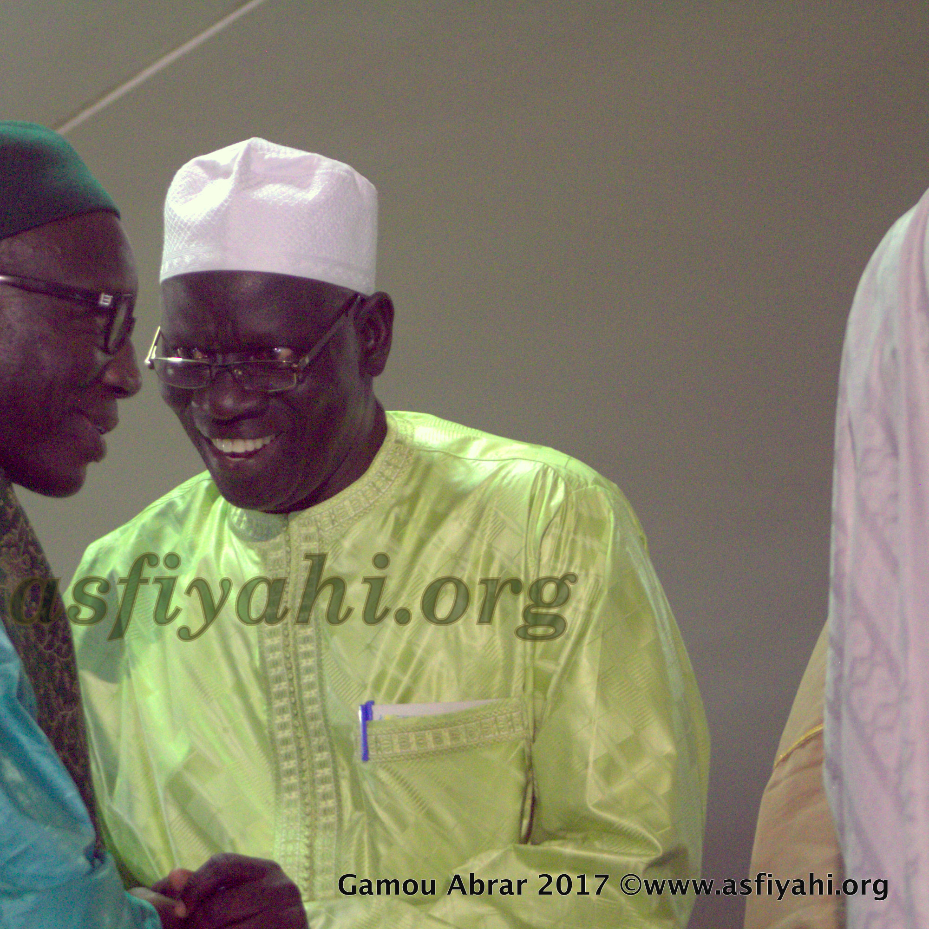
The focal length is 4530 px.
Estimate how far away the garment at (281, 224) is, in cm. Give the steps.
Edges: (163, 215), (377, 215)
Real size ≈ 16.9 cm
Size in pixels = 377 − 163 = 214 px
Distance from the camera = focal length × real size ÷ size in pixels = 4530 × 16.9 ÷ 214 = 357.7 cm
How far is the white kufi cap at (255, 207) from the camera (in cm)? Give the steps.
Edges: (164, 212), (378, 212)
Real size ≈ 16.9 cm
Size in pixels = 378 − 164 = 214 px
Distance from the camera = focal length × real size ÷ size in pixels = 4530 × 16.9 ÷ 214 = 357.7 cm
